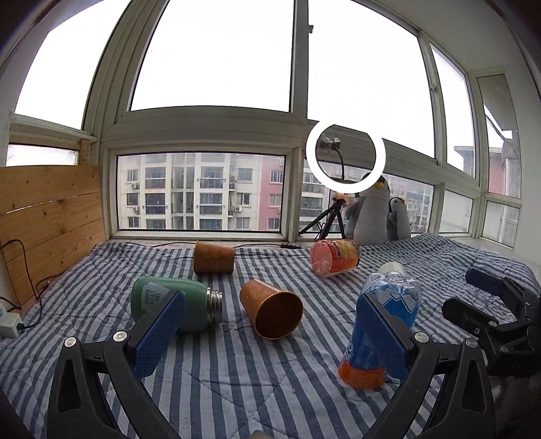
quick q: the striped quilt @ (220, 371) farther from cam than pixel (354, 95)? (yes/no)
No.

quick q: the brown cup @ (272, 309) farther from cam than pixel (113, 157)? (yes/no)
No.

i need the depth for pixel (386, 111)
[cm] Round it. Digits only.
76

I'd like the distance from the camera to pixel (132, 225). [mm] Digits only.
665

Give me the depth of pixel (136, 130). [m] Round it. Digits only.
0.53

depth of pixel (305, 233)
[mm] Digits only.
786

